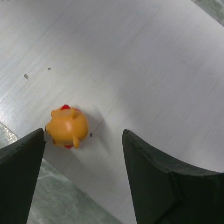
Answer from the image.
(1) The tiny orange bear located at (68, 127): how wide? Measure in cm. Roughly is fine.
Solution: 3 centimeters.
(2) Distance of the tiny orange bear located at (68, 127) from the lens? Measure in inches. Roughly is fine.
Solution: 5 inches.
